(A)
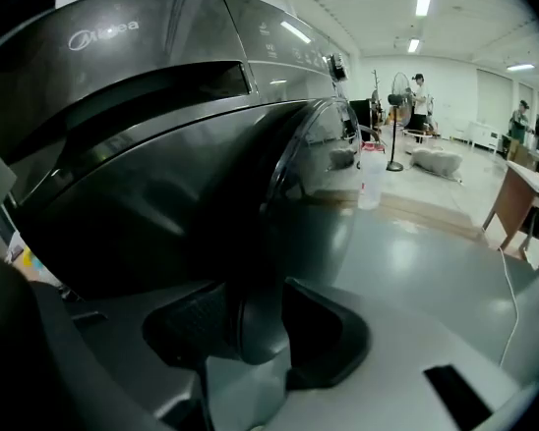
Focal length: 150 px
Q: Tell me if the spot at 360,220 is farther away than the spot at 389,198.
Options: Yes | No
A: No
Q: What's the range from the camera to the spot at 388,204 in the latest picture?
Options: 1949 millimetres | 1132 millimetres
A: 1132 millimetres
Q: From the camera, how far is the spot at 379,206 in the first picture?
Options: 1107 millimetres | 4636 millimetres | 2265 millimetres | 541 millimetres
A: 1107 millimetres
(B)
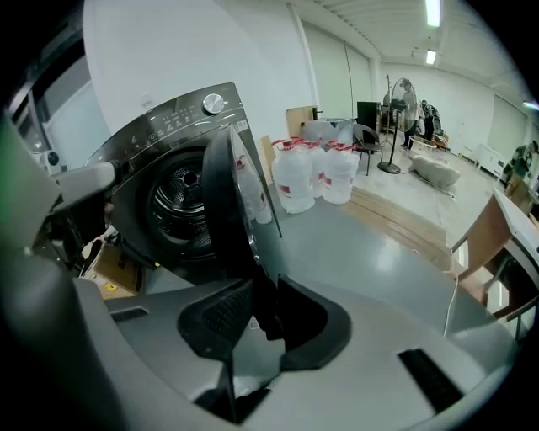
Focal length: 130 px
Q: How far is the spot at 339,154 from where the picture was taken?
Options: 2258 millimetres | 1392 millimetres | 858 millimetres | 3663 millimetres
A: 858 millimetres
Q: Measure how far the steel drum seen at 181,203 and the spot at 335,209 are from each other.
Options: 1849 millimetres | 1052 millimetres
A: 1052 millimetres
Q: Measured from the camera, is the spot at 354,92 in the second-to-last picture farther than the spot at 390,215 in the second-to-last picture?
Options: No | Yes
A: Yes
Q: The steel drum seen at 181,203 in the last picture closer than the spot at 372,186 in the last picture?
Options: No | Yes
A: Yes
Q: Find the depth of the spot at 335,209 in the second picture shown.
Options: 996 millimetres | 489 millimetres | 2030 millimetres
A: 996 millimetres
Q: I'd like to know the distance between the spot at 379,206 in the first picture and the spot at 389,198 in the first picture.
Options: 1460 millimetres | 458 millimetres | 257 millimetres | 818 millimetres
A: 257 millimetres
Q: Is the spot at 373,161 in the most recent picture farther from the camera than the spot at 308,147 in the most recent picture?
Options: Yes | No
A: Yes
